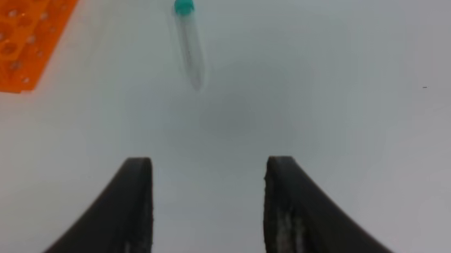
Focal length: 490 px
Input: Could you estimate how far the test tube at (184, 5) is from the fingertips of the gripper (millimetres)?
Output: 418 millimetres
